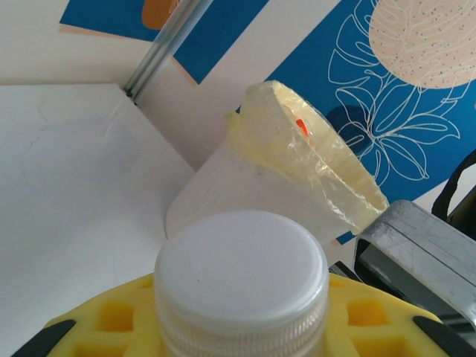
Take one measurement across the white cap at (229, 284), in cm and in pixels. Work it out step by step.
Physical size: about 3.7 cm
Edge pixels: (155, 284), (327, 284)
Size in the image = 327 - 155 = 172 px
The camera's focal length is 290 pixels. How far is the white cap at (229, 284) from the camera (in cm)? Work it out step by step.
Distance from the camera = focal length * physical size / size in the image = 290 * 3.7 / 172 = 6.2 cm
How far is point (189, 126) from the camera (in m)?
0.762
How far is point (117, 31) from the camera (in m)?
0.570
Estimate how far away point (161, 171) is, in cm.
61.4
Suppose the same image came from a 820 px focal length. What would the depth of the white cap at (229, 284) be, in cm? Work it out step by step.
Distance from the camera = focal length * physical size / size in the image = 820 * 3.7 / 172 = 17.6 cm
